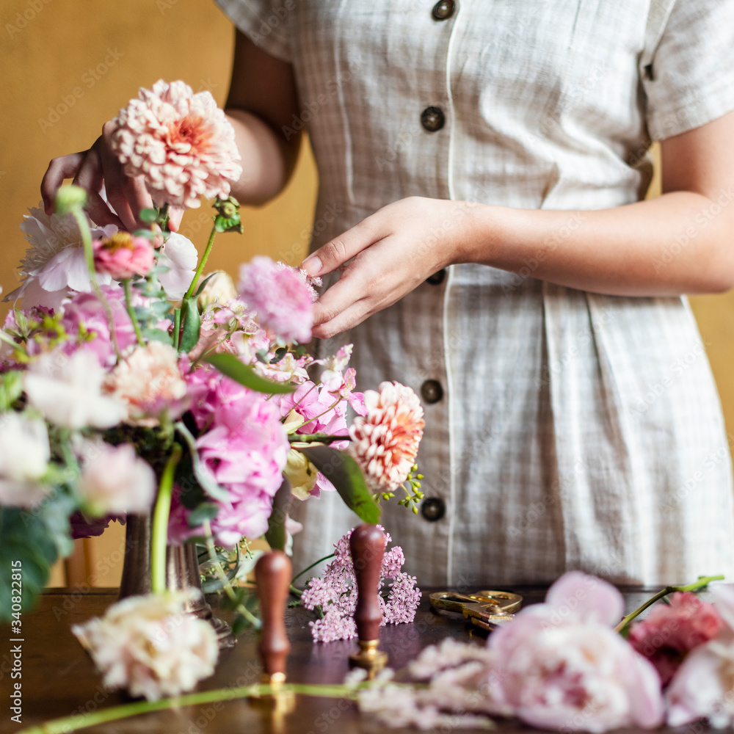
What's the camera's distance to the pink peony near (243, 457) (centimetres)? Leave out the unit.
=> 83.0
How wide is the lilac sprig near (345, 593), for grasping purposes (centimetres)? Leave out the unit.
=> 8.8
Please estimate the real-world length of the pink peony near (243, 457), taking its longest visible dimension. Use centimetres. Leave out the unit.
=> 11.5
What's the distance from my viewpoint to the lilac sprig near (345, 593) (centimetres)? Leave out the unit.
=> 103.2
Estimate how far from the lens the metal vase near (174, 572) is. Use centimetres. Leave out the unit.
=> 91.5
